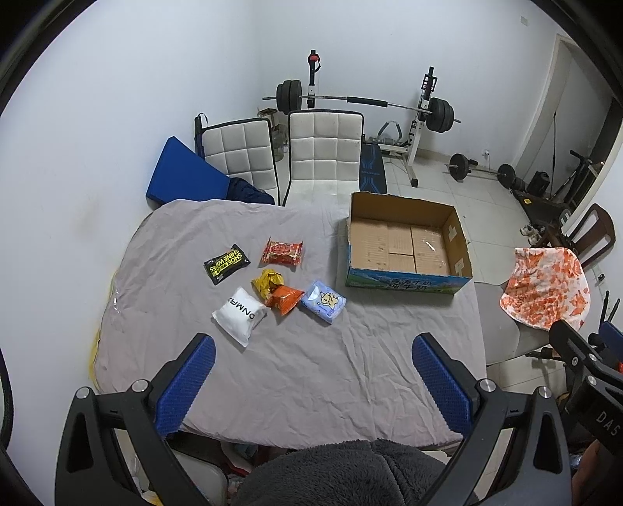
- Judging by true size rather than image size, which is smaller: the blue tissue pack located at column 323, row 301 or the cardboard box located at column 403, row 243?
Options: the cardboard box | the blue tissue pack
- the blue tissue pack
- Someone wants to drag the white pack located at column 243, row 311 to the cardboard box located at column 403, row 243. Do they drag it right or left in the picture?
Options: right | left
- right
